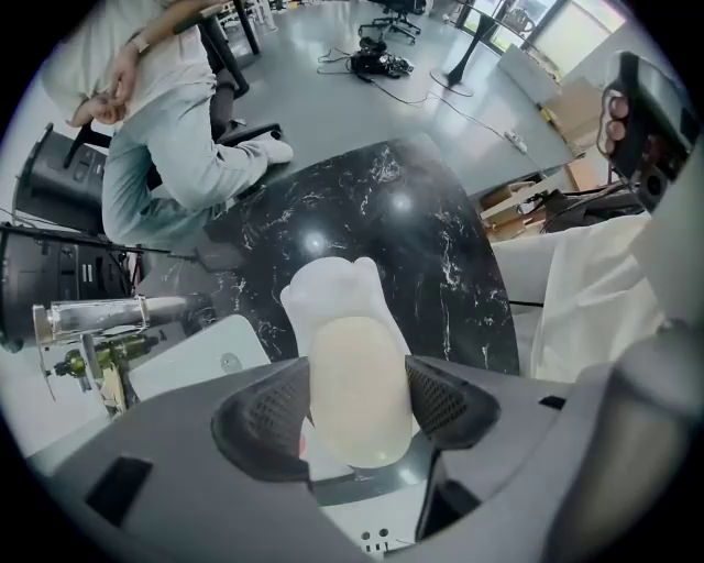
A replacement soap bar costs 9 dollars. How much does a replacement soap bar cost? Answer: A replacement soap bar costs 9 dollars.
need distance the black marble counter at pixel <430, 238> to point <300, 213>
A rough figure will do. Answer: As the crow flies, the black marble counter at pixel <430, 238> to point <300, 213> is 145 millimeters.
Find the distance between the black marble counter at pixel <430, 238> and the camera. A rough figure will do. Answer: The distance from the camera to the black marble counter at pixel <430, 238> comes out to 172 millimeters.
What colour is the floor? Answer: The floor is grey.
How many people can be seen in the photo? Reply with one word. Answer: One
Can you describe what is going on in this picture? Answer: A gripper is holding a pale, rounded object near a white item over a dark surface with white veins. Someone is sitting at the upper left, and cables lie on the grey floor beyond. Various pieces of equipment can be seen around the edges.
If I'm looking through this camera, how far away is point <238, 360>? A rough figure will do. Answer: The depth of point <238, 360> is 168 millimeters.
